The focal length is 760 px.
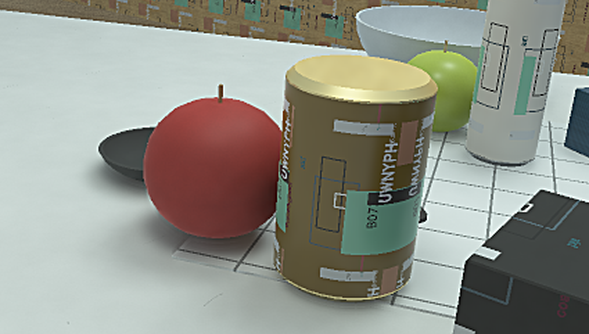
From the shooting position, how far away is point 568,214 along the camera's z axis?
0.336 metres

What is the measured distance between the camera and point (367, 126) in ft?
1.125

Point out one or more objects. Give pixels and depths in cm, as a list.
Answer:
- can (514, 69): 54.5 cm
- box (549, 319): 27.7 cm

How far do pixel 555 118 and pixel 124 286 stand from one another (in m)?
0.470

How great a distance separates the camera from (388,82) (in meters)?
0.355

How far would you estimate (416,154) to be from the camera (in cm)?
36.0

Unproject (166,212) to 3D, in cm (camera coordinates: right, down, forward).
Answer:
(-6.9, 2.5, 41.1)

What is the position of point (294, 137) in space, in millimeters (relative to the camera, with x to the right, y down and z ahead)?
(0, -14, 363)

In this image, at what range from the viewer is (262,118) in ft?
1.367

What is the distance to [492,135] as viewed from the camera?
22.29 inches

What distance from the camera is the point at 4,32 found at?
2.863 feet

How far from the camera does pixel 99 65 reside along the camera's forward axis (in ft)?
2.514
